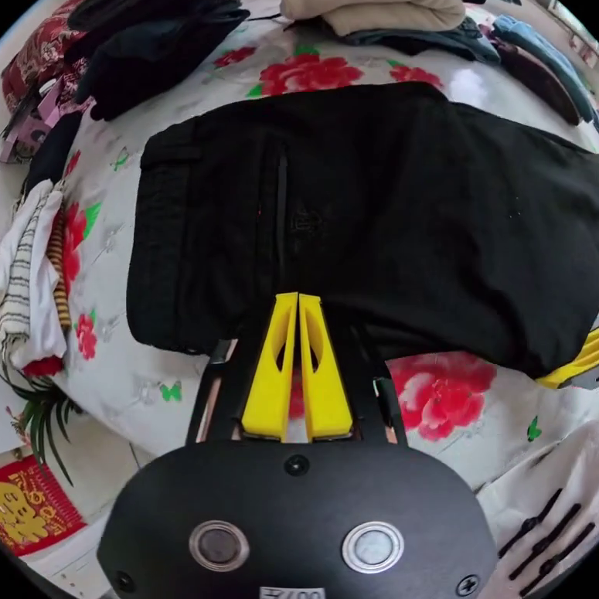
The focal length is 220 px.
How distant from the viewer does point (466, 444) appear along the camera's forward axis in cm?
15.1

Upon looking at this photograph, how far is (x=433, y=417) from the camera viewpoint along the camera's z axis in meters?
0.158

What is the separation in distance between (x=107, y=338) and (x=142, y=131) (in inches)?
11.94

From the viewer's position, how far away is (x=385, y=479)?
1.64 inches

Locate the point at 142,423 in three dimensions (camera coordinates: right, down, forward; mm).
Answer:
(-191, 152, 198)

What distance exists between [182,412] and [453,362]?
0.872 ft

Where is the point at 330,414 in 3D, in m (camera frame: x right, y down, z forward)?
(0.010, 0.038, 0.065)

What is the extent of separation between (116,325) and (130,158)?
23.8cm

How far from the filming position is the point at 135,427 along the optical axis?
20.1 centimetres

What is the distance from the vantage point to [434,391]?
0.521ft

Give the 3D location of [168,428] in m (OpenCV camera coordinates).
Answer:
(-0.147, 0.144, 0.192)

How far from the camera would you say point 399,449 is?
0.159 feet

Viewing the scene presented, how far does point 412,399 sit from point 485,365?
80mm

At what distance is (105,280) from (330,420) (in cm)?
30.8

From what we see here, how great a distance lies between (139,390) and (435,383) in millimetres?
307

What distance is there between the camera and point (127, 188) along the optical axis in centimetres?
21.4

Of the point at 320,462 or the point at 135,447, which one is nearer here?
the point at 320,462

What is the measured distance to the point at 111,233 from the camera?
0.215 m

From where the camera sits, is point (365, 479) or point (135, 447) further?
point (135, 447)

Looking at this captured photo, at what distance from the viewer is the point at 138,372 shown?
0.201m
